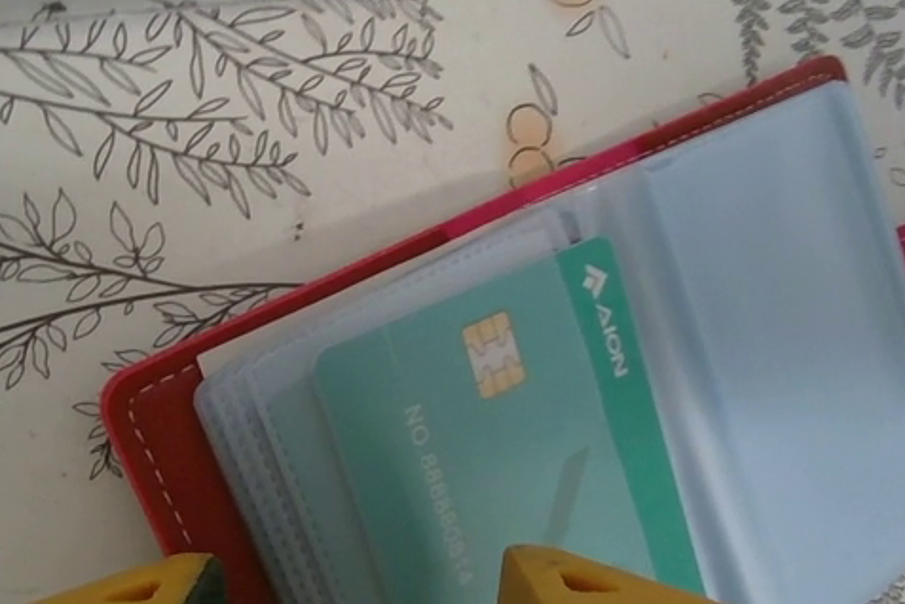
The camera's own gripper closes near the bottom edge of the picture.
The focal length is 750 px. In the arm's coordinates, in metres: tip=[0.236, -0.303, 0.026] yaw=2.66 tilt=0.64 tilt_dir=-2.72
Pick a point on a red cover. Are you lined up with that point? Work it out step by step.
Red cover: pixel (152, 420)
Spot straight below the gripper: (334, 568)
Gap right in the picture ≈ -0.024 m
Gap up in the picture ≈ 0.021 m
Picture right, in the arm's axes = (cos(yaw), sin(yaw)) = (cos(2.66), sin(2.66)) = (-0.886, 0.463)
Picture up, in the arm's axes = (-sin(yaw), cos(yaw)) = (-0.463, -0.886)
Move = gap right × picture right + gap up × picture up = -0.024 × (-0.886, 0.463) + 0.021 × (-0.463, -0.886) = (0.012, -0.030) m
Target = tip + move = (0.236, -0.303) + (0.012, -0.030) = (0.248, -0.333) m
Distance to move = √(0.012² + (-0.030)²) = 0.032 m
Lined up (within 0.02 m)? 0.032 ≥ 0.02, so no
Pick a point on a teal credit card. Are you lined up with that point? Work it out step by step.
Teal credit card: pixel (494, 422)
Spot straight below the gripper: (334, 568)
Gap right in the picture ≈ 0.026 m
Gap up in the picture ≈ 0.019 m
Picture right, in the arm's axes = (cos(yaw), sin(yaw)) = (cos(2.66), sin(2.66)) = (-0.886, 0.463)
Picture up, in the arm's axes = (-sin(yaw), cos(yaw)) = (-0.463, -0.886)
Move = gap right × picture right + gap up × picture up = 0.026 × (-0.886, 0.463) + 0.019 × (-0.463, -0.886) = (-0.032, -0.005) m
Target = tip + move = (0.236, -0.303) + (-0.032, -0.005) = (0.204, -0.308) m
Distance to move = √((-0.032)² + (-0.005)²) = 0.032 m
Lined up (within 0.02 m)? 0.032 ≥ 0.02, so no
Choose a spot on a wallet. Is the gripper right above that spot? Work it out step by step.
Wallet: pixel (649, 363)
Spot straight below the gripper: (334, 568)
Gap right in the picture ≈ 0.061 m
Gap up in the picture ≈ 0.026 m
Picture right, in the arm's axes = (cos(yaw), sin(yaw)) = (cos(2.66), sin(2.66)) = (-0.886, 0.463)
Picture up, in the arm's axes = (-sin(yaw), cos(yaw)) = (-0.463, -0.886)
Move = gap right × picture right + gap up × picture up = 0.061 × (-0.886, 0.463) + 0.026 × (-0.463, -0.886) = (-0.066, 0.005) m
Target = tip + move = (0.236, -0.303) + (-0.066, 0.005) = (0.170, -0.298) m
Distance to move = √((-0.066)² + 0.005²) = 0.066 m
Lined up (within 0.02 m)? 0.066 ≥ 0.02, so no
